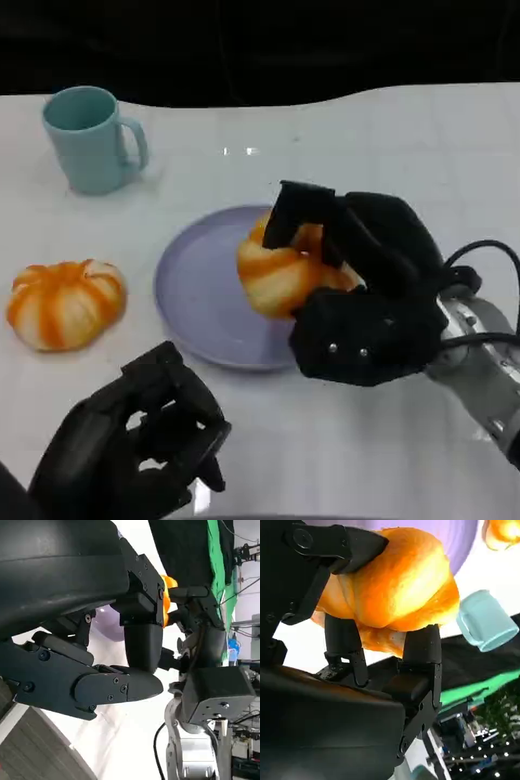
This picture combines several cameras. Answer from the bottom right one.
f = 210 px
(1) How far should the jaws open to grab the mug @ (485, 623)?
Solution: 3.5 inches.
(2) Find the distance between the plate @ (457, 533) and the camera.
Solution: 9.1 inches.
